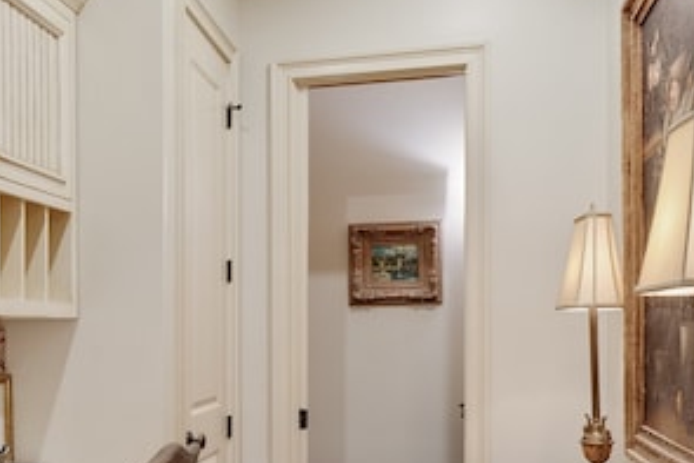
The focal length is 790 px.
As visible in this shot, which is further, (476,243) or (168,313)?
(476,243)

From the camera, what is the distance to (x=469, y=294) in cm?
315

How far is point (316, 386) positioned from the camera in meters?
4.24

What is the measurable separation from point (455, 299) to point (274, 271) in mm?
1298

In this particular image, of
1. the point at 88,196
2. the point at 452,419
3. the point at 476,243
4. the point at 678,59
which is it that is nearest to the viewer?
the point at 678,59

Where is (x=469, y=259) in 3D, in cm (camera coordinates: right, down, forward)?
(46, 12, 316)

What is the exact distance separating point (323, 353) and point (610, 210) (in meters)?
1.80

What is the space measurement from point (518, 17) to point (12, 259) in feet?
6.99

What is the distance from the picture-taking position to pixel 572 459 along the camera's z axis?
3.01 meters

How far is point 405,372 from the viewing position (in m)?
4.17

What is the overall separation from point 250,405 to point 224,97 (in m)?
1.27

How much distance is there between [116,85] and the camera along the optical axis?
2544mm

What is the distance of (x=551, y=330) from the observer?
10.2ft

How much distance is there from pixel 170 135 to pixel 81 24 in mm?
482

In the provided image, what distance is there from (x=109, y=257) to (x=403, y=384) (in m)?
2.13

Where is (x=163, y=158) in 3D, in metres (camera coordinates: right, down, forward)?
(-0.59, -0.23, 2.49)

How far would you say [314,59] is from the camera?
3359 mm

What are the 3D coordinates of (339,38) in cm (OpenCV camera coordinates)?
(-5, -78, 336)

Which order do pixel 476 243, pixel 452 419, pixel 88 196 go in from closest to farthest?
pixel 88 196 → pixel 476 243 → pixel 452 419

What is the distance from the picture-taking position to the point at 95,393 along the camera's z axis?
242 cm

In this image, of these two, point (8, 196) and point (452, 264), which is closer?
point (8, 196)

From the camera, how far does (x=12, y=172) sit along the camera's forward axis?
2145mm

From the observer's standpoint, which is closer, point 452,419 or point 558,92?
point 558,92
